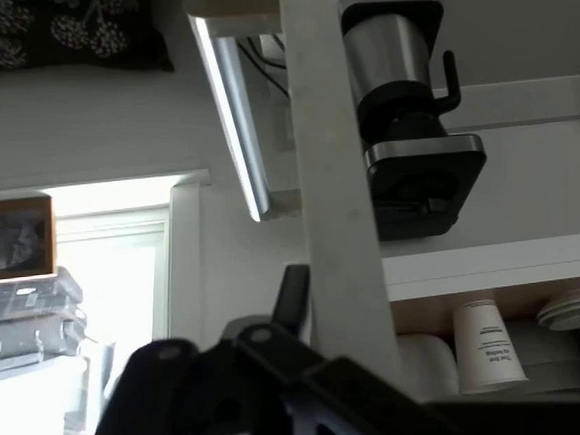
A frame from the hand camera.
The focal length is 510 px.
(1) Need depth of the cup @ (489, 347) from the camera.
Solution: Approximately 543 millimeters.
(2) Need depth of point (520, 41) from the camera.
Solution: Approximately 947 millimeters.
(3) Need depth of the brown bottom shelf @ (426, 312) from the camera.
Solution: Approximately 586 millimeters.
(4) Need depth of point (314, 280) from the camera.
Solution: Approximately 144 millimeters.
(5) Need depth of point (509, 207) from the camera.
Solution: Approximately 970 millimeters.
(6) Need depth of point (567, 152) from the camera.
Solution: Approximately 1016 millimeters.
